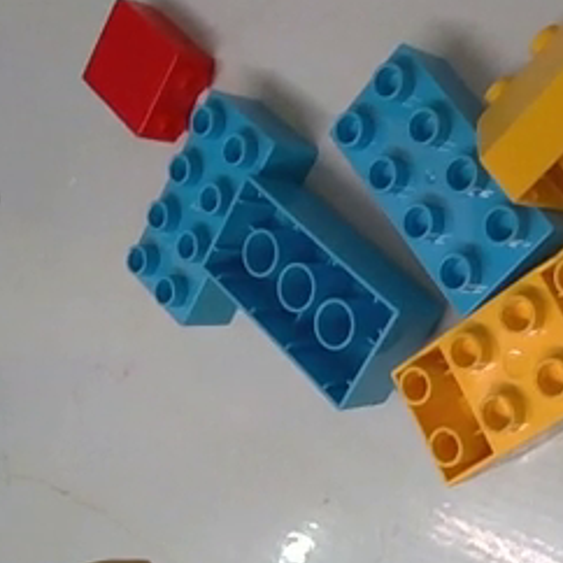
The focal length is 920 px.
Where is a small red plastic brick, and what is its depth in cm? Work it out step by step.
Location: (152, 73)
Endpoints: (122, 119), (173, 23)
Size in the image = √((173 − 122)² + (119 − 23)²) = 109 px
Physical size ≈ 3.5 cm
Distance from the camera = focal length × physical size / size in the image = 920 × 3.5 / 109 = 29.5 cm
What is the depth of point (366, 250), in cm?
24.1
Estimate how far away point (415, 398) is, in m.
0.22
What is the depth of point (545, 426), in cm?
20.1
